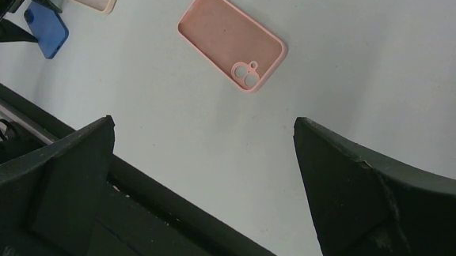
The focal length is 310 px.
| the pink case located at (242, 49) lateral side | right |
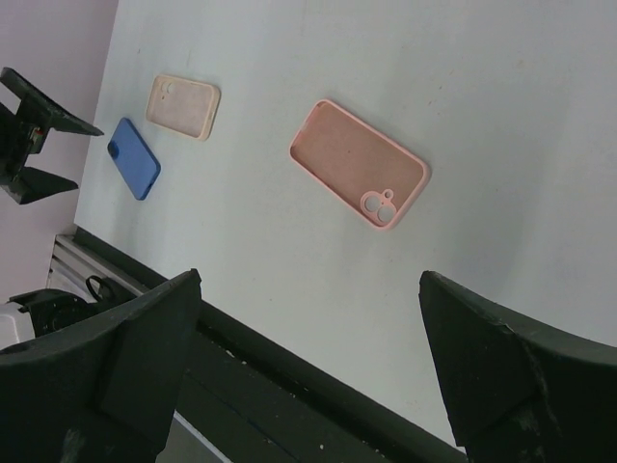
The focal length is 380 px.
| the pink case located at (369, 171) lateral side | right |
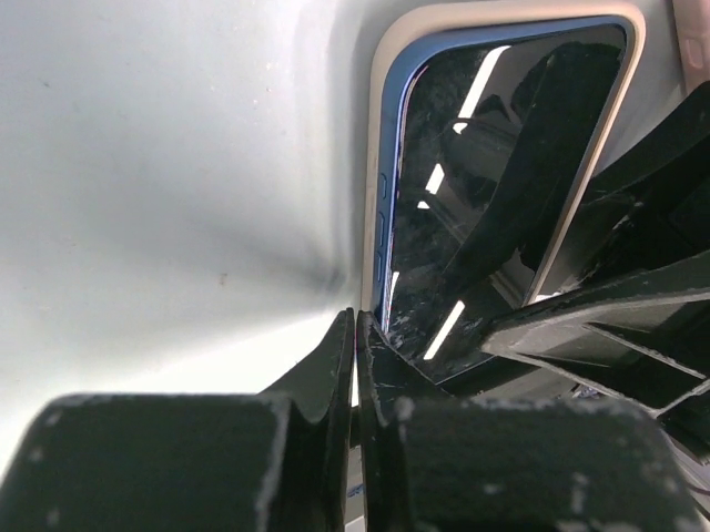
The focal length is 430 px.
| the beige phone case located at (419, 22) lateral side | right |
